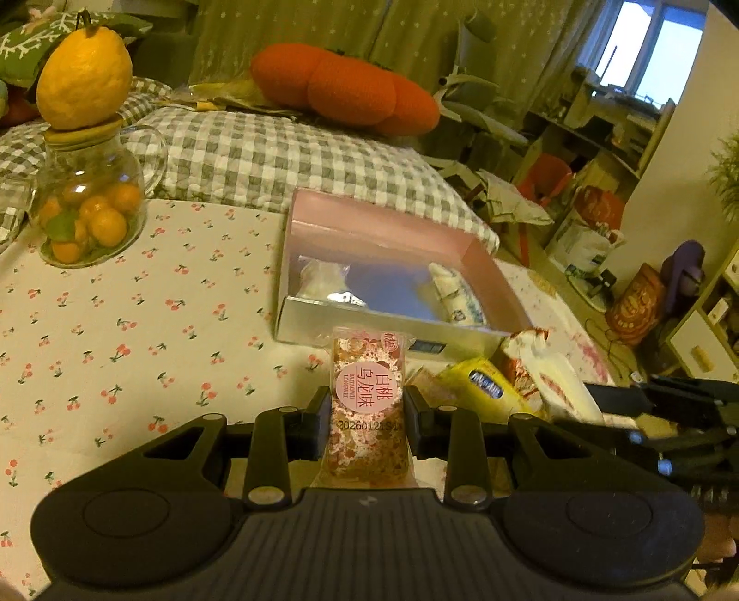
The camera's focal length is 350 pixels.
[request] What is the depth value of the spot at x=546, y=265? Report lengths in m.
[reply] 1.60
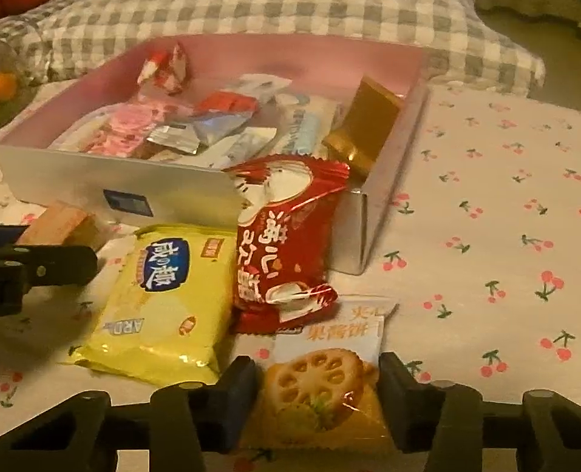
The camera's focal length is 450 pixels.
[request] What is the depth value of the spot at x=471, y=407? Report lengths in m.
[reply] 0.08
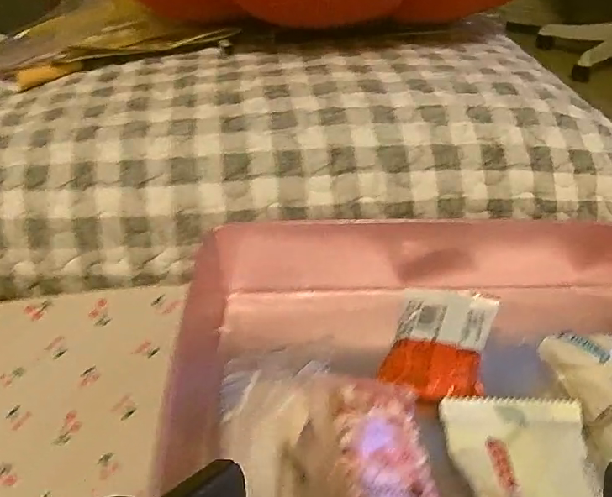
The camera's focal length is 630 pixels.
[request] What is the depth value of the spot at x=21, y=35? Report lengths in m.
[reply] 0.53
